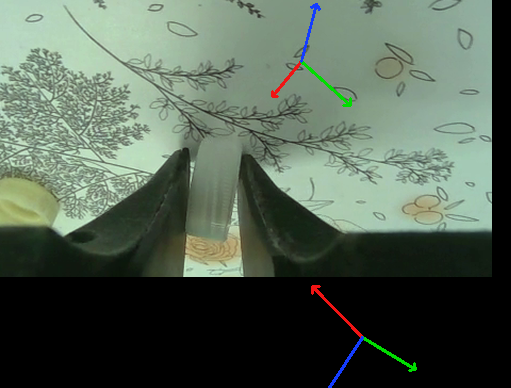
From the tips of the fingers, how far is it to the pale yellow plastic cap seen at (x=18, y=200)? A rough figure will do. 3 in
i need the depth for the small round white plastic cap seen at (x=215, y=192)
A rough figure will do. 5 in
